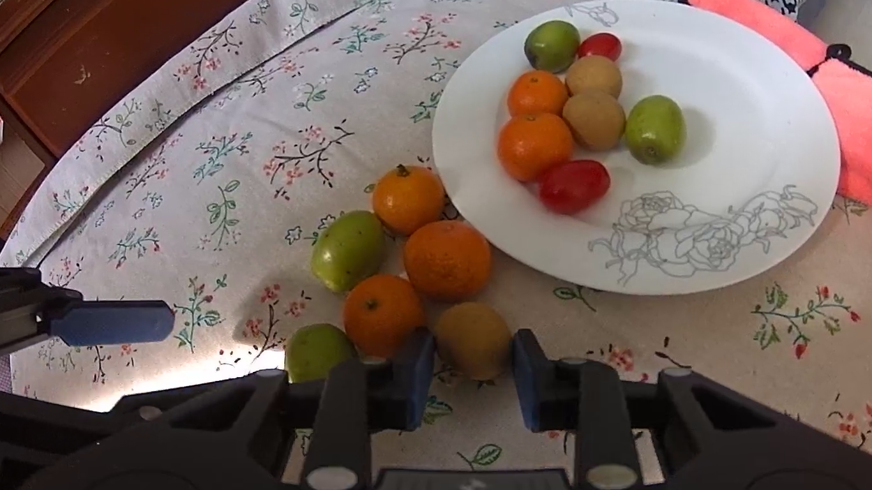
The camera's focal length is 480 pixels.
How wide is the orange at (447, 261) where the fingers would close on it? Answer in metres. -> 0.03 m
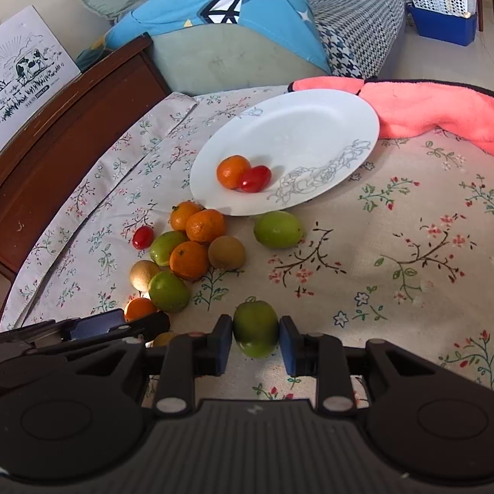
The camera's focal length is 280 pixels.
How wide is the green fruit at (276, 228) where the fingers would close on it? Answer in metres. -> 0.04 m
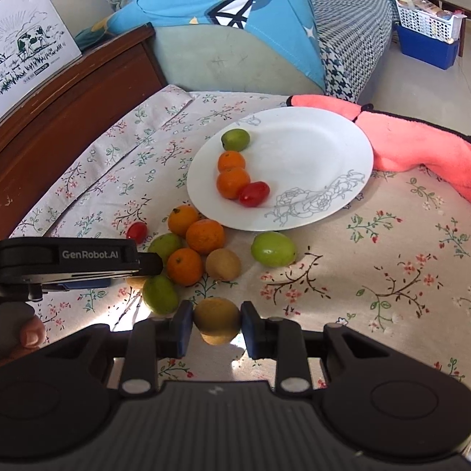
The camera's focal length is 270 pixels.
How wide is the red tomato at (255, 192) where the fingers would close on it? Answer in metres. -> 0.02 m
